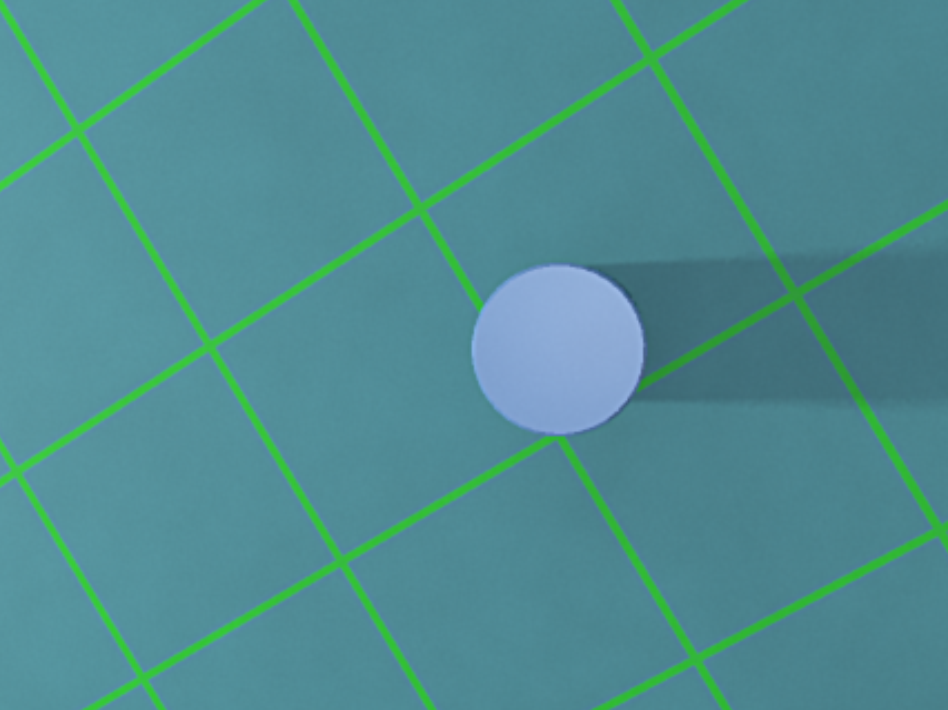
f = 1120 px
What's the distance between the gripper's fingertips and the cylinder at x=559, y=348? In inches, please. ~2.5 inches
How far does the hand have to reach forward to get level with pixel x=857, y=702? In inches, please. ~2.9 inches
Please state the horizontal and vertical adjustment that aligns the gripper's axis with pixel x=857, y=702. In inches, please. right 2.7 inches, down 3.3 inches
